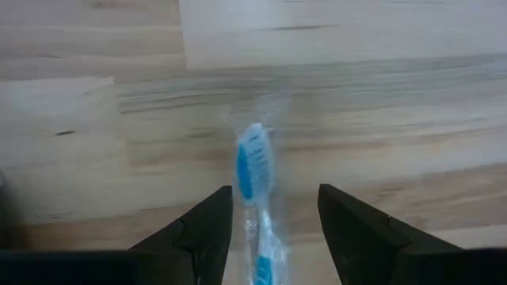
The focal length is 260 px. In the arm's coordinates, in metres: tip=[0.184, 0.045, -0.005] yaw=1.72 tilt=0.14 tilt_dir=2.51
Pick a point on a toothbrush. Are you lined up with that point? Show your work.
Toothbrush: pixel (256, 158)
Where the gripper would land: (274, 180)
Offset right in the image ~ -0.009 m
Offset up in the image ~ 0.014 m
Image right, in the arm's axes = (cos(yaw), sin(yaw)) = (cos(1.72), sin(1.72)) = (-0.149, 0.989)
Image up, in the arm's axes = (-sin(yaw), cos(yaw)) = (-0.989, -0.149)
Move = offset right * image right + offset up * image up = -0.009 * (-0.149, 0.989) + 0.014 * (-0.989, -0.149) = (-0.013, -0.011) m
Target = tip + move = (0.184, 0.045) + (-0.013, -0.011) = (0.171, 0.034) m
Length of the move = sqrt((-0.013)**2 + (-0.011)**2) = 0.017 m
Lined up (within 0.02 m)? 0.017 < 0.02, so yes
